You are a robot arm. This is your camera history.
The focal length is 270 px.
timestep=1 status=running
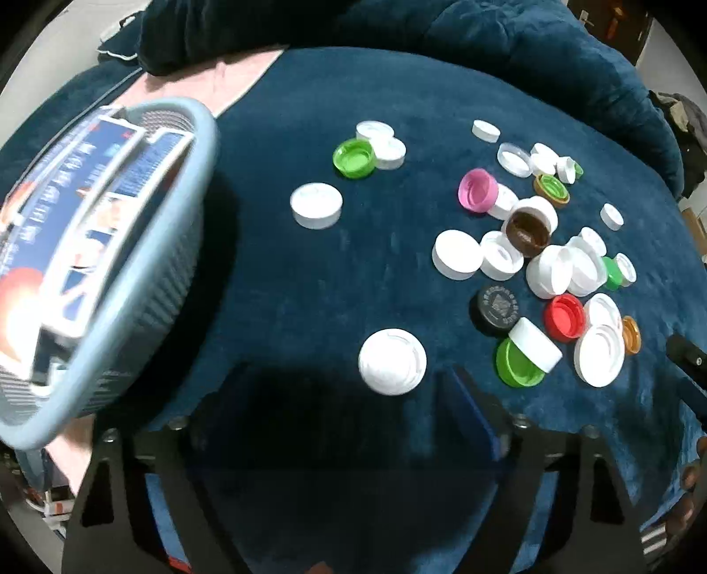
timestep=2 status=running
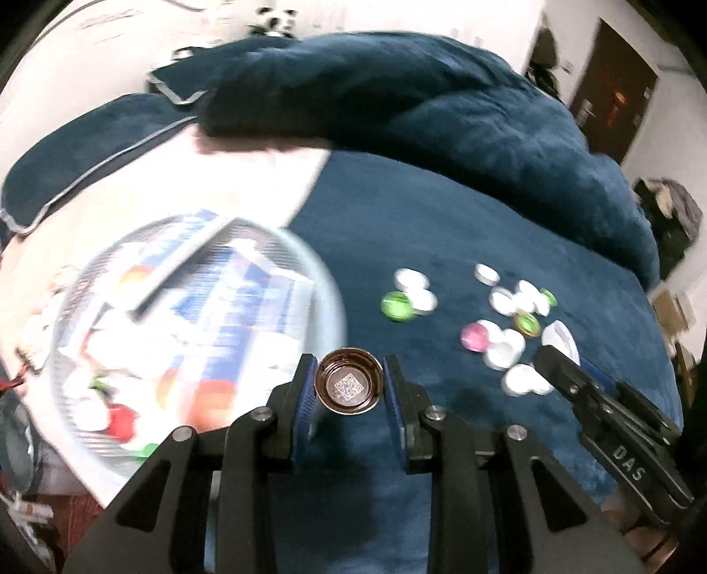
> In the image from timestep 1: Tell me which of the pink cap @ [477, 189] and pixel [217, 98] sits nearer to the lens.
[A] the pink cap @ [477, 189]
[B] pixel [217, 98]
[A]
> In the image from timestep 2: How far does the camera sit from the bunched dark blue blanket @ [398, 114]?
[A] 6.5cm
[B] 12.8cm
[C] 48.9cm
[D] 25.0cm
[C]
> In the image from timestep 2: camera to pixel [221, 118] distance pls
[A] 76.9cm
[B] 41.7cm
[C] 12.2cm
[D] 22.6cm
[B]
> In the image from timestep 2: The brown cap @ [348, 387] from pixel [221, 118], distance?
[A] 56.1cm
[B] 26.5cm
[A]
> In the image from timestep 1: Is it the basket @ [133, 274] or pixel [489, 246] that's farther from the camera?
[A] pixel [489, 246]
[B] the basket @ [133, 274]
[A]
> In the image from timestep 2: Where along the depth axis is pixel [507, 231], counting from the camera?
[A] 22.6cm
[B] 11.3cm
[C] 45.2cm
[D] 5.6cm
[C]
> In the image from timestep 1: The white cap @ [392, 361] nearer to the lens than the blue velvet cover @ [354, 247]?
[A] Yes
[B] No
[A]
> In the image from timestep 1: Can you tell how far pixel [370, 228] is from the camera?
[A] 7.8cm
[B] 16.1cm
[B]
